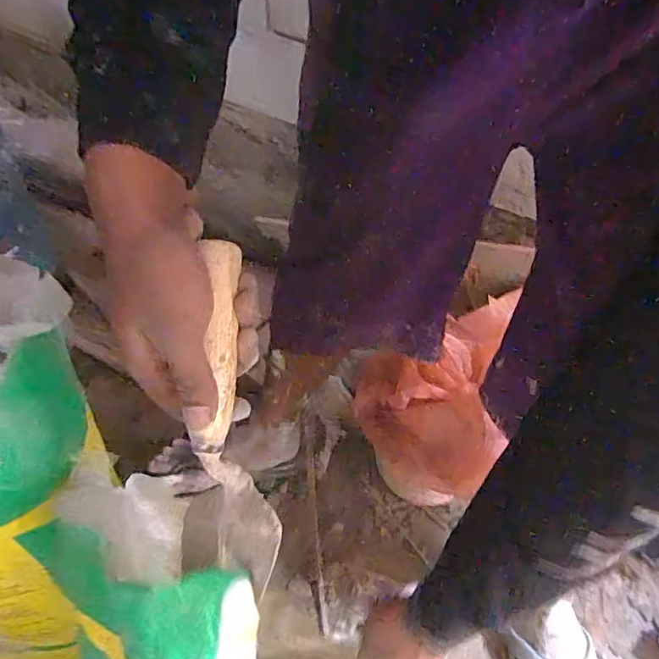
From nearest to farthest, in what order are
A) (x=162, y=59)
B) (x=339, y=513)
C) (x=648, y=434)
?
(x=648, y=434) → (x=162, y=59) → (x=339, y=513)

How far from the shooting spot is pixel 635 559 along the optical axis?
0.771m

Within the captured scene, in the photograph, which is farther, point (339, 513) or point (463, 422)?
point (339, 513)

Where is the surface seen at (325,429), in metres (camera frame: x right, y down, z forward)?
(-0.004, 0.188, 0.944)

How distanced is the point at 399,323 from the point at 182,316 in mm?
402

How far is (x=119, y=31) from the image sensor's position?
13.15 inches

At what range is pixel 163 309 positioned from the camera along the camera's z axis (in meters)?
0.297

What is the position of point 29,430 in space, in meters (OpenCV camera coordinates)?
(-0.232, 0.083, 0.420)

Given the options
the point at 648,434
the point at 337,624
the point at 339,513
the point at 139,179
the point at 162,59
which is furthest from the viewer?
the point at 339,513

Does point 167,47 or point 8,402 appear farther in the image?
point 8,402

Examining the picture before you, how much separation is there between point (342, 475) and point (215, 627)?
587 mm

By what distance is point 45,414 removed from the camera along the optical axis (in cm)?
43.7

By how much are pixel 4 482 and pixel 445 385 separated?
0.554 meters

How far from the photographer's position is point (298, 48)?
0.705 meters

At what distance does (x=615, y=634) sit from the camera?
0.696m

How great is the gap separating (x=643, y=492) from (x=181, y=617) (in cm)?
27.5

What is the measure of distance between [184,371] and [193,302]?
0.127ft

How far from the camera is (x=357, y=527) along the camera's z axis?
0.833 meters

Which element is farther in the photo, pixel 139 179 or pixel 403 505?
pixel 403 505

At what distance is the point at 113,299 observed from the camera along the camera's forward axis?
0.299 meters

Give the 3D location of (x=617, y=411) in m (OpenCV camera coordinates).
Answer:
(0.151, 0.045, 0.265)

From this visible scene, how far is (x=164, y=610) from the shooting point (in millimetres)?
316

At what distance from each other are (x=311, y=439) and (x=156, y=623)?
618 millimetres
